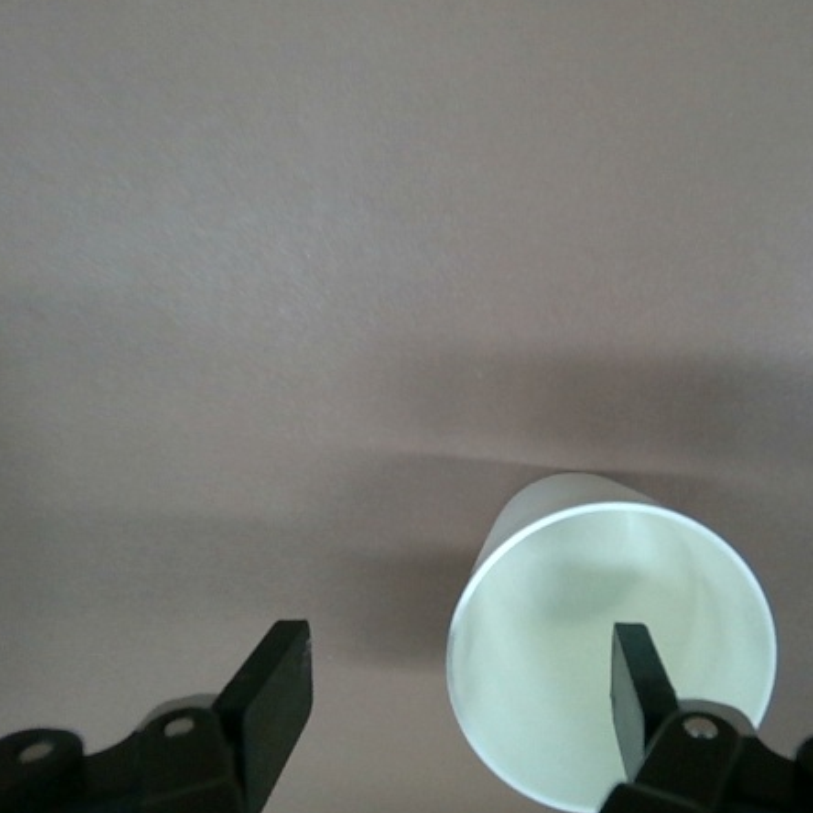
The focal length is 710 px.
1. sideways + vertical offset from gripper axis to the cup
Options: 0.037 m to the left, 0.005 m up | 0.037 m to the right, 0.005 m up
0.037 m to the right, 0.005 m up
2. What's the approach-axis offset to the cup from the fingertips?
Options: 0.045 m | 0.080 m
0.080 m
